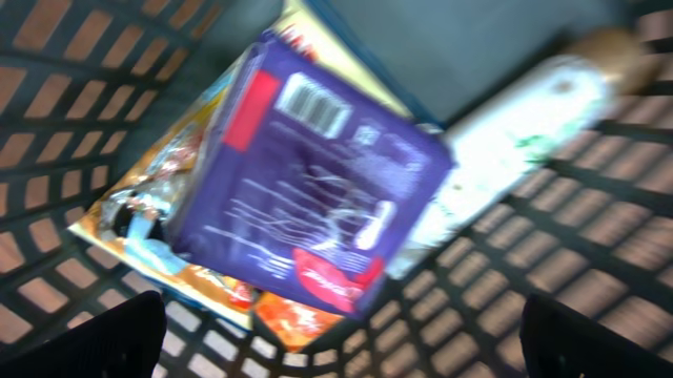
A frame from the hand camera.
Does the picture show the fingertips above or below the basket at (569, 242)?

In the picture, the fingertips are below the basket at (569, 242).

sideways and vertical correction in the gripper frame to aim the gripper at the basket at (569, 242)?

It's 129 millimetres right and 36 millimetres down in the gripper's frame.

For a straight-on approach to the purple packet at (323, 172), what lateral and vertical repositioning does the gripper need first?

Roughly 7 millimetres left and 2 millimetres up.

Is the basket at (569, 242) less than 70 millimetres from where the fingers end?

no

